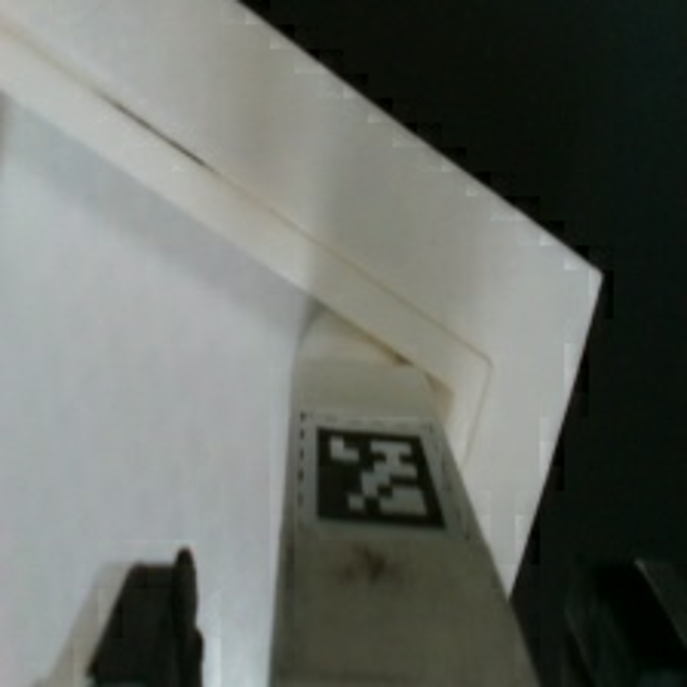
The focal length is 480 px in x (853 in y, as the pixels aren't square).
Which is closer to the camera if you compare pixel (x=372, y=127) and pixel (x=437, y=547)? Pixel (x=437, y=547)
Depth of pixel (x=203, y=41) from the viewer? ~9.9 cm
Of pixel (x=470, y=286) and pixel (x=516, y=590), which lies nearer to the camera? Pixel (x=470, y=286)
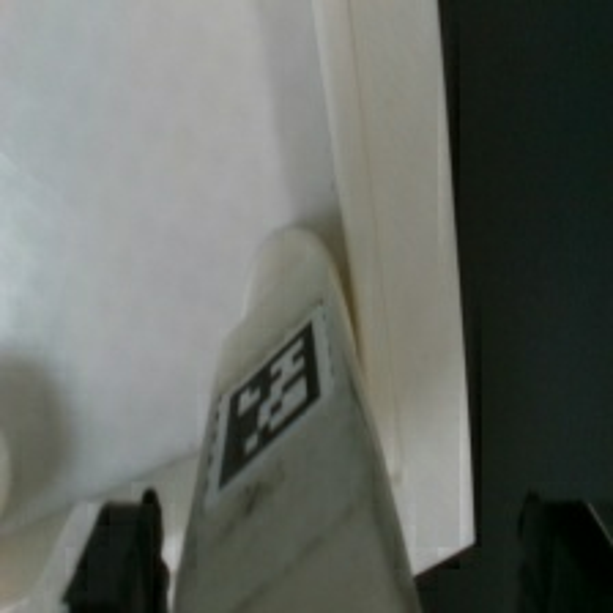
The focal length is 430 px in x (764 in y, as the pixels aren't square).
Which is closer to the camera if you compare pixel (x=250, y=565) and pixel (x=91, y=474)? Pixel (x=250, y=565)
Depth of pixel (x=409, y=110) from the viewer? ~10.5 cm
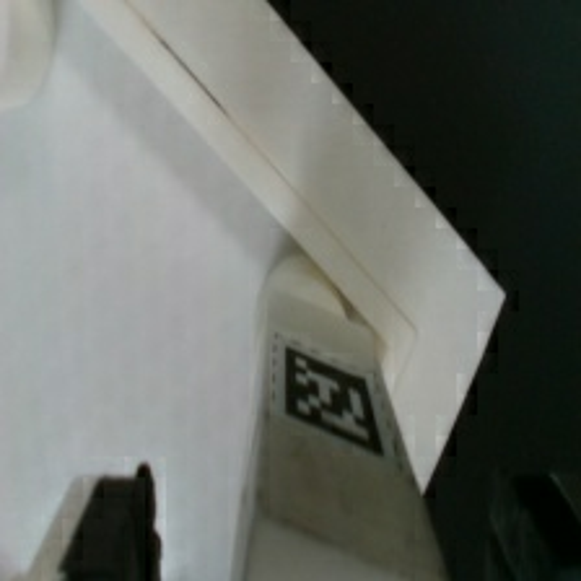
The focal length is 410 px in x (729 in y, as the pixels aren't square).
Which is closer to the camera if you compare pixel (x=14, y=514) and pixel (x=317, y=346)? Pixel (x=317, y=346)
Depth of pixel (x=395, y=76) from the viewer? ~14.2 cm
